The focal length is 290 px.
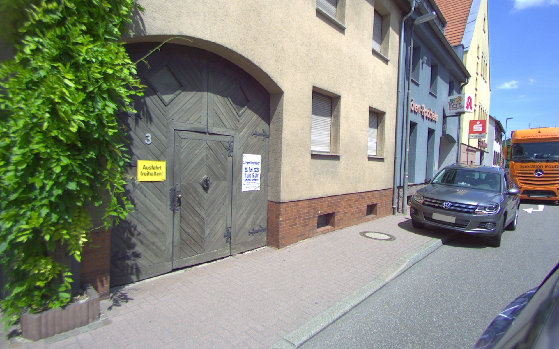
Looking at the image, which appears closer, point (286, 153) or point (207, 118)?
point (207, 118)

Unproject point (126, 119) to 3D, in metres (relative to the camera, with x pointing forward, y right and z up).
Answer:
(3.40, -1.75, 0.58)

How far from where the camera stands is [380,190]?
807 centimetres

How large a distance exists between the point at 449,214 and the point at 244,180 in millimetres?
4317

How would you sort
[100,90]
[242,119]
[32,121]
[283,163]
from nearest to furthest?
[32,121] → [100,90] → [242,119] → [283,163]

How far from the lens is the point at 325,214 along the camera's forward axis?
21.2 feet

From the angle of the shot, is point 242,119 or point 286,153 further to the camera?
point 286,153

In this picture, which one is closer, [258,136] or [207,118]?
[207,118]

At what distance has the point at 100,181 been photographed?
259 centimetres

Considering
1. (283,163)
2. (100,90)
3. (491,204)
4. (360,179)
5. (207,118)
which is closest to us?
(100,90)

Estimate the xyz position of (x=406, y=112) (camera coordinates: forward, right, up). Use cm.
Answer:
(926, 419, 180)

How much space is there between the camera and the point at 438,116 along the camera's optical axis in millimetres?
11893

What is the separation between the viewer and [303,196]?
5.44m

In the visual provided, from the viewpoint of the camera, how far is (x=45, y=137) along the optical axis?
2306 mm

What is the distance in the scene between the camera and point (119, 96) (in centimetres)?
282

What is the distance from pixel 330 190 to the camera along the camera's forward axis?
20.2 feet

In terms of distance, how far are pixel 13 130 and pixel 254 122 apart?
3.12 metres

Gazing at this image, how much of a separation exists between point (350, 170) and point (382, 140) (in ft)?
7.09

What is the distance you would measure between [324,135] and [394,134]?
3.44 metres

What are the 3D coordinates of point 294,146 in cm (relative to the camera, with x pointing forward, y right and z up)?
(520, 34, 43)

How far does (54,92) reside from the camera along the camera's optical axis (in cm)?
217

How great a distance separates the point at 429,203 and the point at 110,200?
20.4 feet

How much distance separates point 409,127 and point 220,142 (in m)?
8.42
